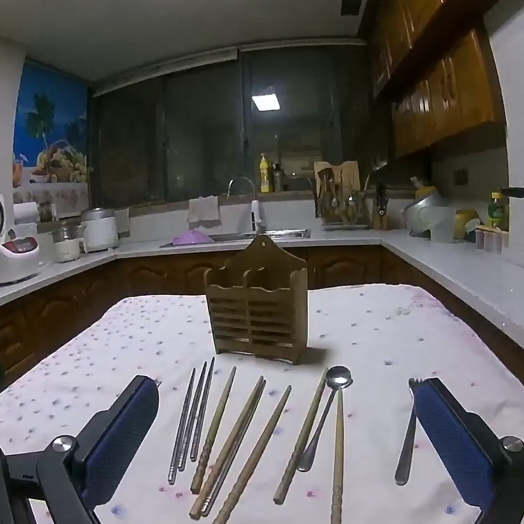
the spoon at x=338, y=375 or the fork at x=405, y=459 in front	the fork
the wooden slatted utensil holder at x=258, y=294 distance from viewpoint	44.5 cm
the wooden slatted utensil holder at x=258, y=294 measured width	15.6 cm
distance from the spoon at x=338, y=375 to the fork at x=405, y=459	16.0 cm
